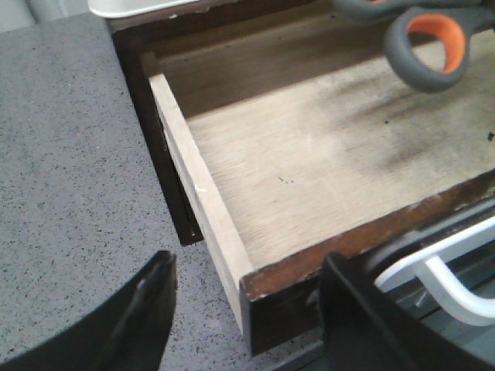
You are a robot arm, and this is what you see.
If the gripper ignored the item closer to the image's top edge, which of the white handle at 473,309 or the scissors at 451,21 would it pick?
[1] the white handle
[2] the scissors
1
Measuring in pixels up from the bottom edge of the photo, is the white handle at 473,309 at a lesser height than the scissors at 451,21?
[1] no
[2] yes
2
